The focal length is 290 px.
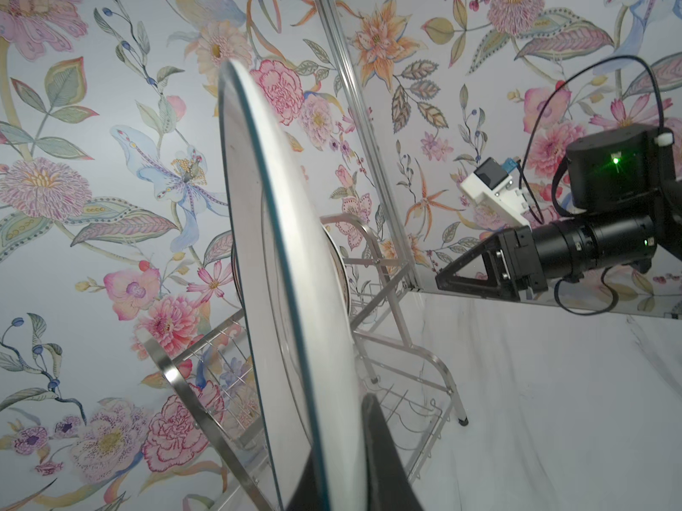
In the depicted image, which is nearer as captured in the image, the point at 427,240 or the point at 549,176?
the point at 549,176

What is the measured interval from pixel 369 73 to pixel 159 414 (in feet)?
3.048

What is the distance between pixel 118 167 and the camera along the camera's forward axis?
1.755ft

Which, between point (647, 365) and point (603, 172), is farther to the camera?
point (647, 365)

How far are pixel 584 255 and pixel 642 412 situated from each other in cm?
35.1

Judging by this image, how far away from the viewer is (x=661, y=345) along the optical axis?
503 millimetres

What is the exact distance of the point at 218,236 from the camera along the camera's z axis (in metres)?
0.651

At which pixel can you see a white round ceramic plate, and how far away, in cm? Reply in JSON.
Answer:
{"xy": [298, 310], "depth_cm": 6.5}

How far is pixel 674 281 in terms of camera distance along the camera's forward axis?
567mm

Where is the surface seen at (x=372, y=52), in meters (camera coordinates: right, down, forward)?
(0.089, -0.531, 0.788)

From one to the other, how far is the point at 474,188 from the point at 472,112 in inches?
18.57

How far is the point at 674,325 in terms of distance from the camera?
1.717ft

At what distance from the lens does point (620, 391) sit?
46.9 cm

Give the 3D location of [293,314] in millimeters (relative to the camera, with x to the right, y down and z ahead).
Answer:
(-11, 12, 65)

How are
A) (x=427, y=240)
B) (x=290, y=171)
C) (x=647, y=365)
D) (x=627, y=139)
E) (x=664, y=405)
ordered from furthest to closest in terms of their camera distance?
(x=427, y=240) > (x=647, y=365) > (x=664, y=405) > (x=627, y=139) > (x=290, y=171)

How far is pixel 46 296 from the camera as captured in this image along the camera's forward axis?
47.9 centimetres

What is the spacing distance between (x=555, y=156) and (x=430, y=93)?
32.9 centimetres

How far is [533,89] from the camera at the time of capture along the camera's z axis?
22.96 inches
